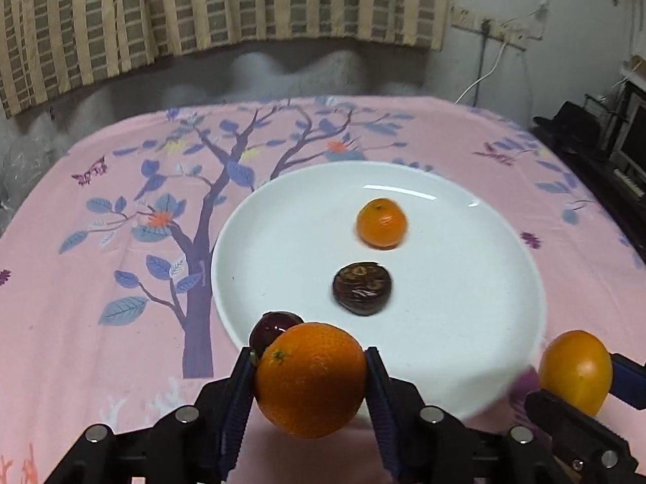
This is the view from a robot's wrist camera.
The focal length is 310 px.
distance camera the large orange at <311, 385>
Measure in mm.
96
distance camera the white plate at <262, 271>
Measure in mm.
238
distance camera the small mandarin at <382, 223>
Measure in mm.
240
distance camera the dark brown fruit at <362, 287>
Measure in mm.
204
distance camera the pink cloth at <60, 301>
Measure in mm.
217
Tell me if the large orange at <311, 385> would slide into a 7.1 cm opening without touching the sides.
yes
